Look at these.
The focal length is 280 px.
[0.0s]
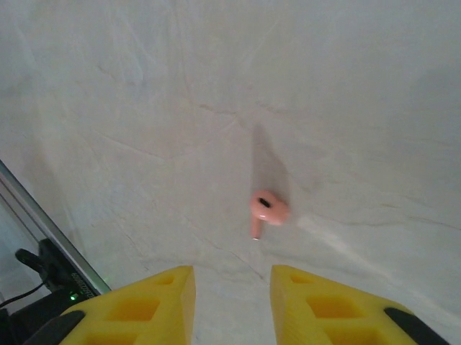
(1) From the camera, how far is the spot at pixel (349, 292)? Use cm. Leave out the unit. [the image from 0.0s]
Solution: 6.9
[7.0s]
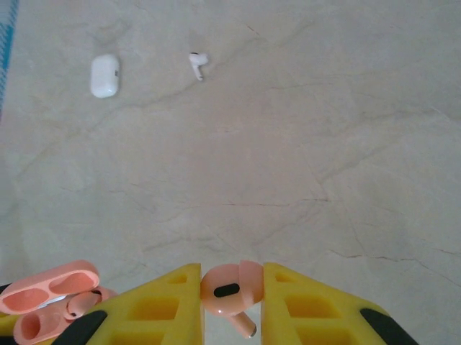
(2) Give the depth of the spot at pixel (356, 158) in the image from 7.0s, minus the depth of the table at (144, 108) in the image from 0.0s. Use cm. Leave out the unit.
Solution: 4.3
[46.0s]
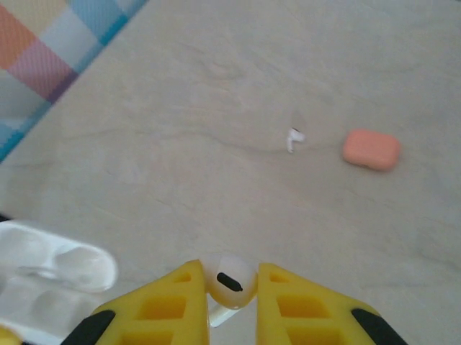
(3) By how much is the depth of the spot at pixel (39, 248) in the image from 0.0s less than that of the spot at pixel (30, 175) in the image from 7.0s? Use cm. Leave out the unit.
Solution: 11.6
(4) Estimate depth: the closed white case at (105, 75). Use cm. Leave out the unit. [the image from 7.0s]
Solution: 38.6
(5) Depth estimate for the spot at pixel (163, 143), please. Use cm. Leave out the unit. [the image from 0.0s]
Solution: 20.6
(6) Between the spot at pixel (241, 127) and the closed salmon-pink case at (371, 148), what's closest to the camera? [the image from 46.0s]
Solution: closed salmon-pink case at (371, 148)
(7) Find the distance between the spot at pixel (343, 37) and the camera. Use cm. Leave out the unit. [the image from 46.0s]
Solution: 42.6
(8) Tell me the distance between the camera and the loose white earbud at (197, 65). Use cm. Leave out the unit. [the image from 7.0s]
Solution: 33.0
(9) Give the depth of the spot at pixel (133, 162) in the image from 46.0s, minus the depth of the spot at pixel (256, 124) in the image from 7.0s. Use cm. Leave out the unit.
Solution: 15.1
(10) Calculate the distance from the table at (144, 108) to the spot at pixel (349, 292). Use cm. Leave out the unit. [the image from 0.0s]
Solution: 18.5
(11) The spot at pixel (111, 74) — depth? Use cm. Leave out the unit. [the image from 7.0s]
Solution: 38.5
